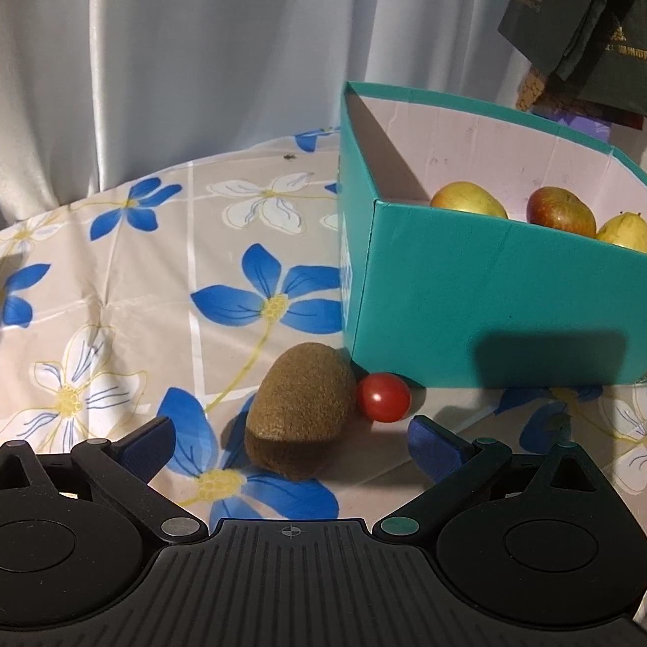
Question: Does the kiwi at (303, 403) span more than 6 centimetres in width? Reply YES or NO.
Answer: NO.

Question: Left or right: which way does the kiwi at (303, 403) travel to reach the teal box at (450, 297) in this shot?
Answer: right

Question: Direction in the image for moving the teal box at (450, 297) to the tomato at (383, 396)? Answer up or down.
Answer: down

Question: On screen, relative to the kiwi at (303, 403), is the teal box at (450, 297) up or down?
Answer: up

